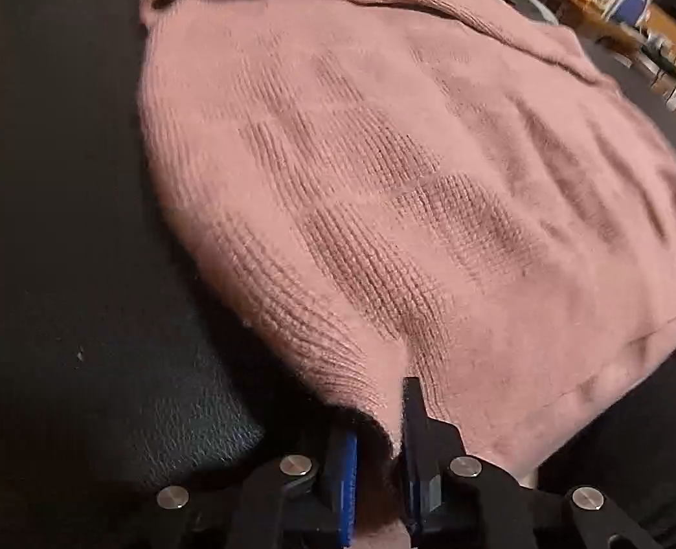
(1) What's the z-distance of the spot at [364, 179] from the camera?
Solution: 17.4cm, roughly.
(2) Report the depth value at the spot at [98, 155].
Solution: Maybe 17.0cm.
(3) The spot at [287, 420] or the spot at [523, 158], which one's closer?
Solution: Looks like the spot at [287, 420].
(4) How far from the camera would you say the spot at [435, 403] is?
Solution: It's roughly 13.9cm from the lens.
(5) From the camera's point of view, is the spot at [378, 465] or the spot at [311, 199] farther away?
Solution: That would be the spot at [311, 199].
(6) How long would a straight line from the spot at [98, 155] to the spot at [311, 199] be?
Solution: Roughly 11.6cm.
